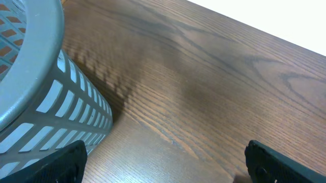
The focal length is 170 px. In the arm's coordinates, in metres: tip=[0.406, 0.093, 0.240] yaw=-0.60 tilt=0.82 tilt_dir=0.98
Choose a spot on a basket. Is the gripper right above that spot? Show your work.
Basket: at (36, 76)
Spot straight below the gripper: (164, 153)
Offset right in the picture: about -0.078 m
Offset up in the picture: about 0.042 m
Picture right, in the arm's axes = (cos(yaw), sin(yaw)) = (cos(-0.60), sin(-0.60)) = (0.825, -0.565)
Picture up, in the arm's axes = (-sin(yaw), cos(yaw)) = (0.565, 0.825)
Move = offset right * picture right + offset up * picture up = -0.078 * (0.825, -0.565) + 0.042 * (0.565, 0.825) = (-0.041, 0.079) m
New position = tip + move = (0.406, 0.093) + (-0.041, 0.079) = (0.365, 0.172) m
Length of the move = sqrt((-0.041)^2 + 0.079^2) = 0.089 m
Lined up (within 0.02 m)? 0.089 >= 0.02, so no
